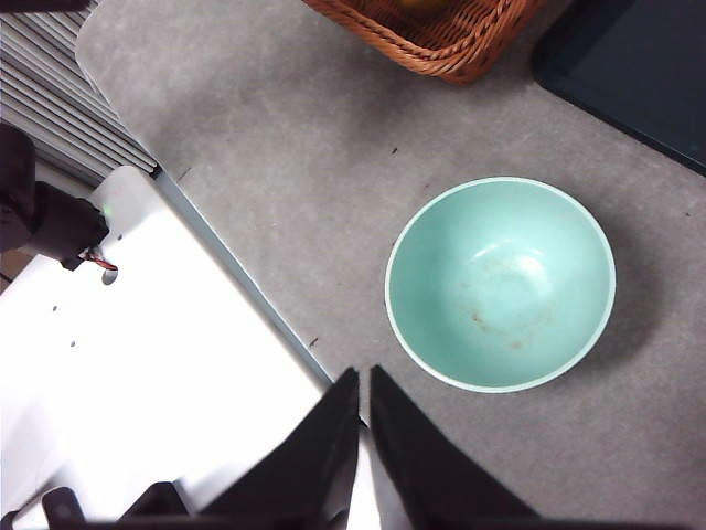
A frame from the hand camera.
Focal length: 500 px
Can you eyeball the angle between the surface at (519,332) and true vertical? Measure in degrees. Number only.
76

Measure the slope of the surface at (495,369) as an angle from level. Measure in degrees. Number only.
56

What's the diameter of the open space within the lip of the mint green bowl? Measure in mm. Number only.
116

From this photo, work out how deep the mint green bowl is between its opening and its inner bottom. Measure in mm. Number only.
48

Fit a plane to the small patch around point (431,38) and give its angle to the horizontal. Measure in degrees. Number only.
3

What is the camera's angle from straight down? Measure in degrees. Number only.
30

